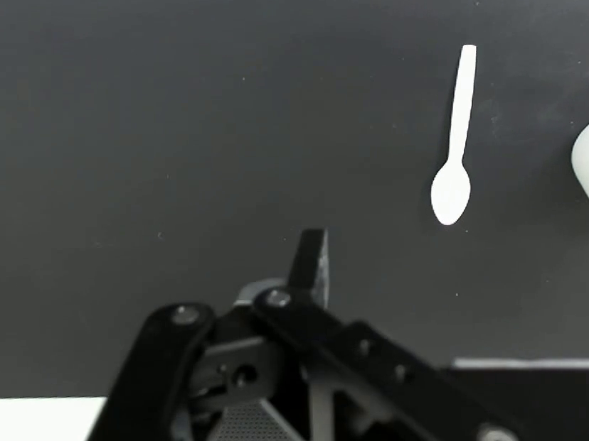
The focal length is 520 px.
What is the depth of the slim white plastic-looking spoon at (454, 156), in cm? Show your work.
Actual size ~ 15.0 cm
Endpoints: (445, 224), (471, 44)
Apparent size = sqrt((471 - 445)**2 + (224 - 44)**2) = 182 px
Depth = focal length * actual size / apparent size = 520 * 15.0 / 182 = 42.9 cm
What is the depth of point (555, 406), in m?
0.086
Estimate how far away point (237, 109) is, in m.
0.412
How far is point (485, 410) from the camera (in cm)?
7.5
